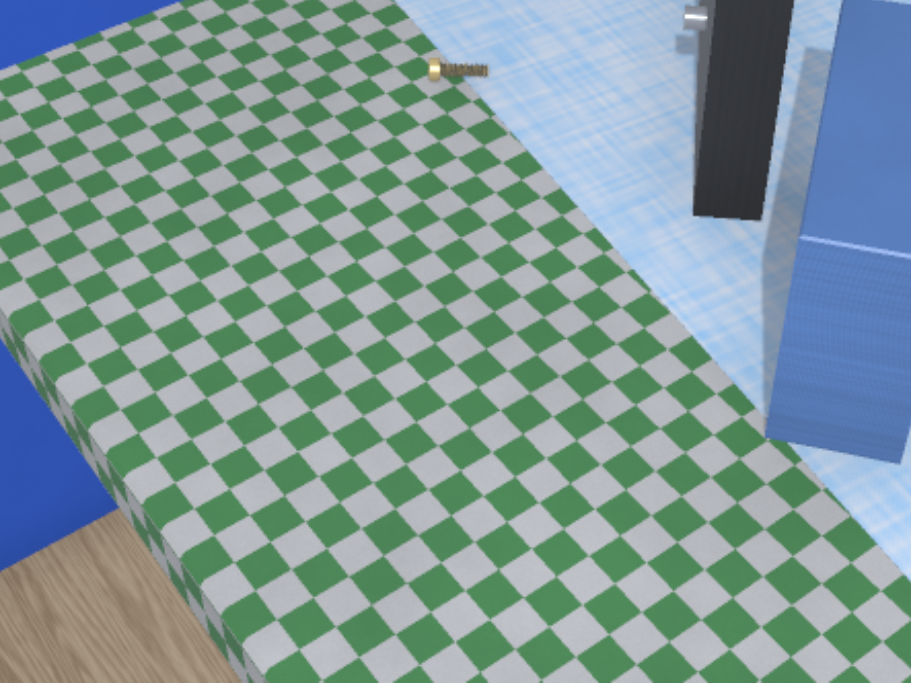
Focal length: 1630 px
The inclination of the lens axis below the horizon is 47 deg.
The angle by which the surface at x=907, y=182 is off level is 0 deg.
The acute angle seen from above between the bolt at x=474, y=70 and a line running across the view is 3 deg.
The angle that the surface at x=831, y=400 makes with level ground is 90 deg.
